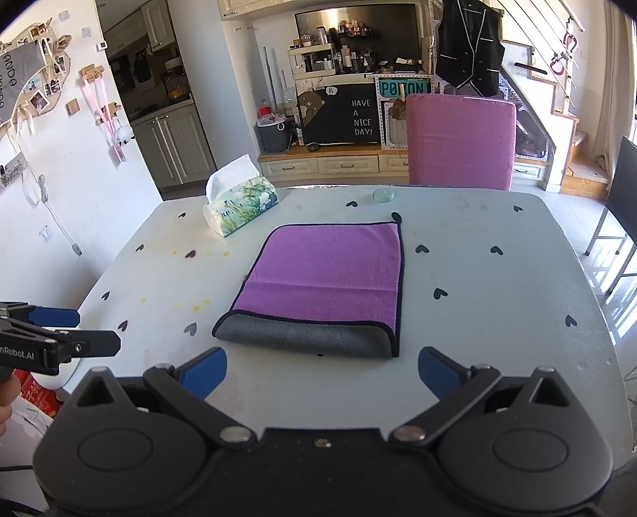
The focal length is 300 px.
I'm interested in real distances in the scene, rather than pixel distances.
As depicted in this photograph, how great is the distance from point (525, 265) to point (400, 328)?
11.50 inches

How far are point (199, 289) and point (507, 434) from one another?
0.591 metres

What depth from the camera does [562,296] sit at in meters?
0.410

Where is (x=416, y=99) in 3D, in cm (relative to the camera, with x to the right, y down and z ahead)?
(55.8, -107.8, 151.2)

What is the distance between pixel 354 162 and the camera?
2.131 meters

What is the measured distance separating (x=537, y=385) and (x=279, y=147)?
2471 mm

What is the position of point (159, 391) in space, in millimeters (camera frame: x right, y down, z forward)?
(-45, 32, 68)

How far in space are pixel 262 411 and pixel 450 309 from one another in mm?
324

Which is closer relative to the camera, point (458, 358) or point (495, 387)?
point (495, 387)

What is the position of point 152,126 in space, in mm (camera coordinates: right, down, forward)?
(-1586, -1373, 2122)

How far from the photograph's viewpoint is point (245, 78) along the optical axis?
188.9 centimetres

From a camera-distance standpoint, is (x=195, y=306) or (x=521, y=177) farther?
(x=521, y=177)

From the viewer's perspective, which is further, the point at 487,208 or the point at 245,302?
the point at 487,208

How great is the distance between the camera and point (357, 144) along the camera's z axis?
2116 mm

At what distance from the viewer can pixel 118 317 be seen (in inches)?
21.07

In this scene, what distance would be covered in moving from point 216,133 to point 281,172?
2.180 ft

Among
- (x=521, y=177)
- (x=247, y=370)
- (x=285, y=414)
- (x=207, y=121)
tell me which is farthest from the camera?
(x=207, y=121)

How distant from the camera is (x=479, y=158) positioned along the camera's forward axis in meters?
1.651

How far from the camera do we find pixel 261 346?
17.65 inches

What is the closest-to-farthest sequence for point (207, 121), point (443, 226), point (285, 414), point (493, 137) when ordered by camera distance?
point (285, 414) → point (443, 226) → point (493, 137) → point (207, 121)

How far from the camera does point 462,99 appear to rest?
143.7 centimetres

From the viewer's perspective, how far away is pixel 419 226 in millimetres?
597

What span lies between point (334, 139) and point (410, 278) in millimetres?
1928
